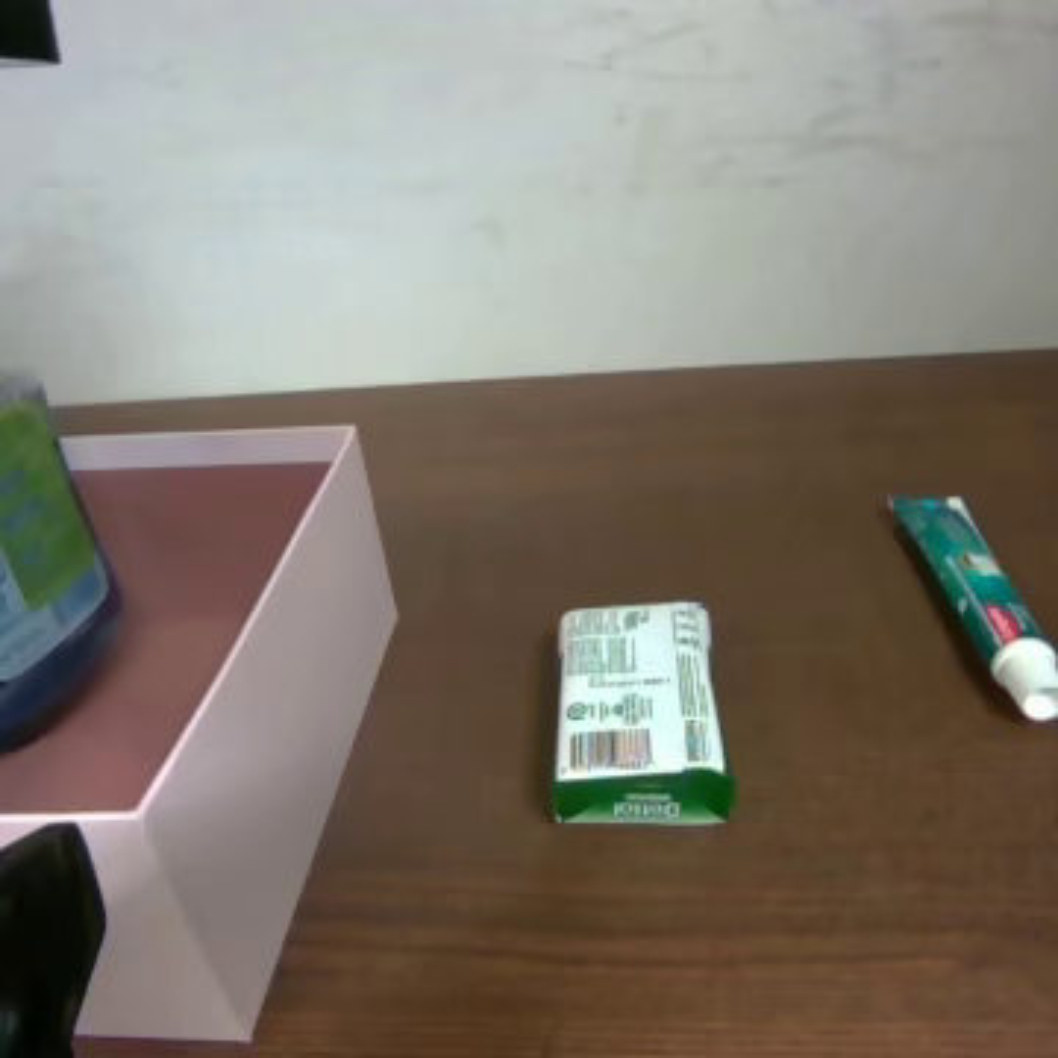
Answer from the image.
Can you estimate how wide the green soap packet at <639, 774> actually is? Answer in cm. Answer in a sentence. Side to side, the width of the green soap packet at <639, 774> is about 5.1cm.
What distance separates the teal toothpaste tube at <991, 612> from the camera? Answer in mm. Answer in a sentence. The camera is separated from the teal toothpaste tube at <991, 612> by 351mm.
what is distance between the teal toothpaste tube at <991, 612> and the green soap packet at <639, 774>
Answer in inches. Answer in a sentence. A string stretched from the teal toothpaste tube at <991, 612> to the green soap packet at <639, 774> would measure 6.1in.
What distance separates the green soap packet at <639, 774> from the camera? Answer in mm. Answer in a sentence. The green soap packet at <639, 774> sits 291mm from the camera.
